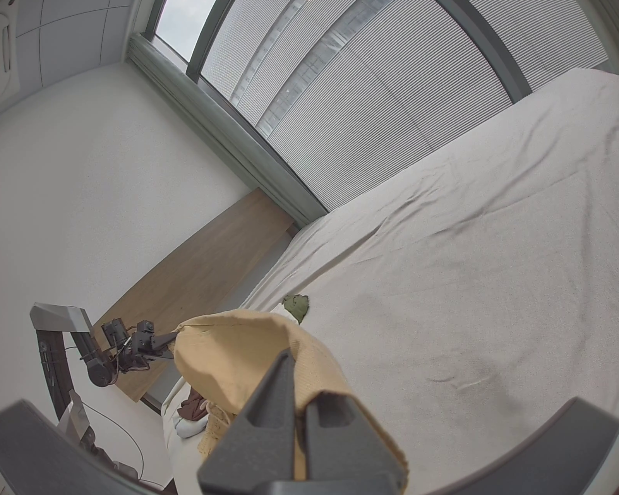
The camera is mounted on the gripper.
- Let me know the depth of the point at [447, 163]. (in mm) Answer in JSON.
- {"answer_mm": 610}
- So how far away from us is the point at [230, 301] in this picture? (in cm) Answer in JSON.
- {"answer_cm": 105.1}
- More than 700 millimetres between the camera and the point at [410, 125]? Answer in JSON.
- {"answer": true}
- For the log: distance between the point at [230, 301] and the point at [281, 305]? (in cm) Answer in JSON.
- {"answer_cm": 55.1}
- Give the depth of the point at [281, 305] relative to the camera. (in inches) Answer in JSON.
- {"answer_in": 25.1}
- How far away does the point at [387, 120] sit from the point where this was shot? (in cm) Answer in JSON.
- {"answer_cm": 95.6}
